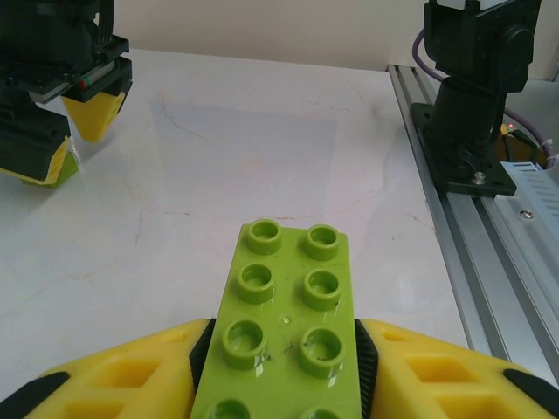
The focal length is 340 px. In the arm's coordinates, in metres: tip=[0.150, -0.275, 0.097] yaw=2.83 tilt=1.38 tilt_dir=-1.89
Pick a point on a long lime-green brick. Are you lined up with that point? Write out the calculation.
Long lime-green brick: at (288, 315)
Where the gripper would land if lowered vertically: (285, 336)
Offset right in the picture: about 0.000 m
Offset up in the picture: about -0.004 m
Picture right, in the arm's axes = (cos(yaw), sin(yaw)) = (cos(2.83), sin(2.83)) = (-0.952, 0.307)
Picture up, in the arm's axes = (-sin(yaw), cos(yaw)) = (-0.307, -0.952)
Move = offset right * picture right + offset up * picture up = 0.000 * (-0.952, 0.307) + (-0.004) * (-0.307, -0.952) = (0.001, 0.004) m
New position = tip + move = (0.150, -0.275) + (0.001, 0.004) = (0.151, -0.271) m
Distance to move = sqrt(0.001^2 + 0.004^2) = 0.004 m
Lined up (within 0.02 m)? 0.004 < 0.02, so yes
